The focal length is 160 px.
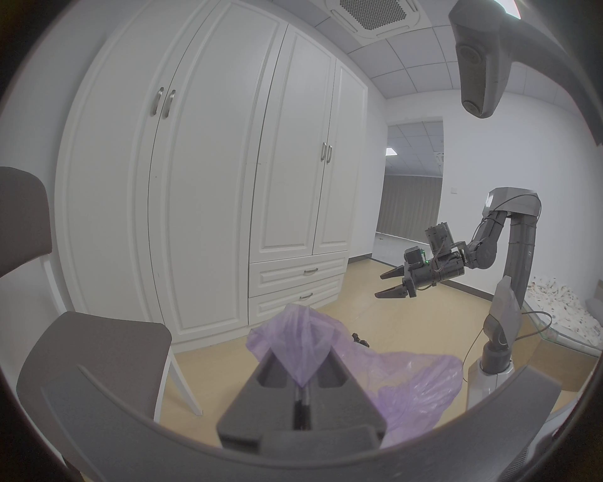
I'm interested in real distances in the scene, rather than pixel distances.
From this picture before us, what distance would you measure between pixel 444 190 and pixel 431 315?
5.602 ft

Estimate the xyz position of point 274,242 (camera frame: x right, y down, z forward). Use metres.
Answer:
(-0.131, 0.001, 0.788)

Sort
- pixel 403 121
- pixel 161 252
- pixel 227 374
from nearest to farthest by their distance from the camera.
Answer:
1. pixel 161 252
2. pixel 227 374
3. pixel 403 121

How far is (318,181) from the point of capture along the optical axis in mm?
871

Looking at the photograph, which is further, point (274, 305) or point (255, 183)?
point (274, 305)

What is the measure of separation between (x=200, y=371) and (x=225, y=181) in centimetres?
82.3

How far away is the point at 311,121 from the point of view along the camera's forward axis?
0.737 metres

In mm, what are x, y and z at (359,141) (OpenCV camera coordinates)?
(419, -719, 1020)

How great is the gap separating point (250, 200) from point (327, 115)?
2.216 ft

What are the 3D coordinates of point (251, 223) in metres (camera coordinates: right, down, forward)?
(-0.216, -0.080, 0.684)

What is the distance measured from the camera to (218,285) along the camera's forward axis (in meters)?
0.649

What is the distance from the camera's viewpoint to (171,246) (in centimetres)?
49.8

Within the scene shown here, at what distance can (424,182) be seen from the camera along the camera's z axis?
5.008m

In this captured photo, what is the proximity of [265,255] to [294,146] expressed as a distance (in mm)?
551

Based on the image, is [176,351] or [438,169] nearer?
[176,351]

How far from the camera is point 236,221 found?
64.3 cm

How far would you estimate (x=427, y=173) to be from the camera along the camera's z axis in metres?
4.950

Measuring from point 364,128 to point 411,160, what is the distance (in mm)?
5103

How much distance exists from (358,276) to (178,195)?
6.279 ft

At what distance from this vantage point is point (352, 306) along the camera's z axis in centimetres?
125.3

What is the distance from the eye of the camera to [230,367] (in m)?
0.592

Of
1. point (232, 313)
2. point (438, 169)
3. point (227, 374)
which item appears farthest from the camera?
point (438, 169)

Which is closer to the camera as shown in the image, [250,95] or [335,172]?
[250,95]
